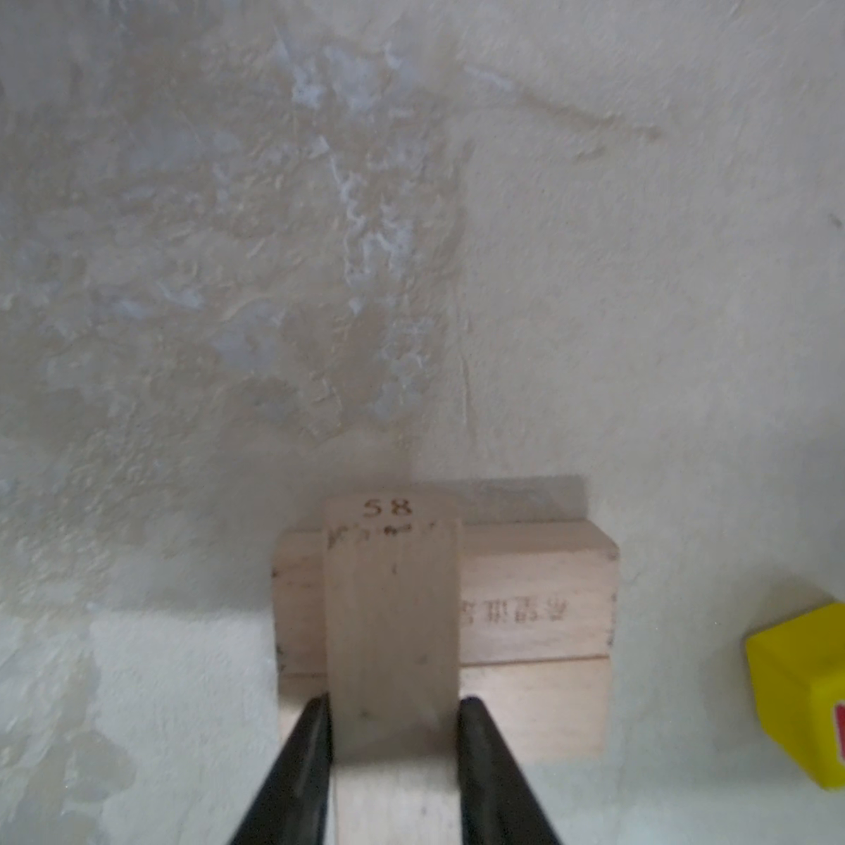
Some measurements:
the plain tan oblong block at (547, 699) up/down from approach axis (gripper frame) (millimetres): 16 down
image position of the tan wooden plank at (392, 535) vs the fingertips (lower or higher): higher
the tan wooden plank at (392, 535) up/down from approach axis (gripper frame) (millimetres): 33 up
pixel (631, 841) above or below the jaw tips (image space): below
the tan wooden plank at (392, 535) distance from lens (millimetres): 81
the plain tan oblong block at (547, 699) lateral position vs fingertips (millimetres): 35 to the right
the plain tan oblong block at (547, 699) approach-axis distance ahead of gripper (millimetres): 7
